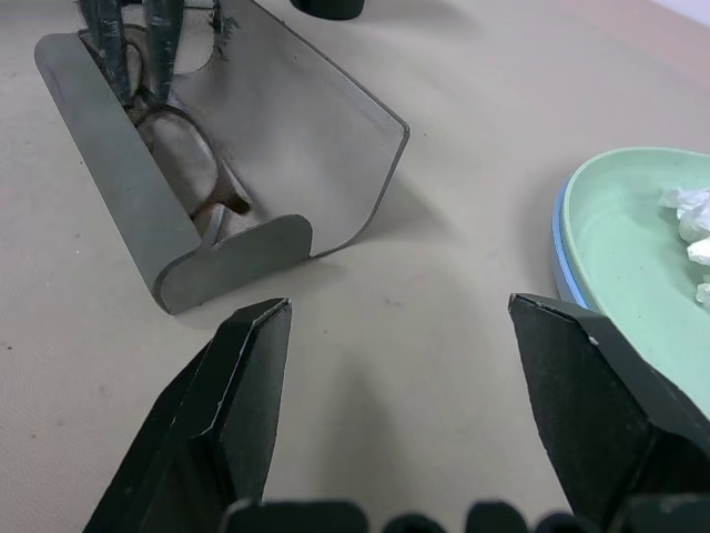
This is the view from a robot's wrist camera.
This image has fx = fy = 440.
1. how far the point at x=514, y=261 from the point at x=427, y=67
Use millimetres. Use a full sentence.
Measured in 3D, the distance from the point at x=514, y=261 to the point at x=427, y=67 is 174 mm.
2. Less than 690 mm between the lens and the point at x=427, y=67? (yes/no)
Yes.
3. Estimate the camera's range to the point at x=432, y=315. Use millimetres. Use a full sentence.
The range from the camera to the point at x=432, y=315 is 164 mm.
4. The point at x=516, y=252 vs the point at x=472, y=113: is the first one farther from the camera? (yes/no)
No.
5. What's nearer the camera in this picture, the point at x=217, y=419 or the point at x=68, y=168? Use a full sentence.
Of the point at x=217, y=419 and the point at x=68, y=168, the lower depth value goes to the point at x=217, y=419.
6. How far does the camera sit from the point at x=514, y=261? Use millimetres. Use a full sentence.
The estimated depth of the point at x=514, y=261 from the camera is 192 mm.
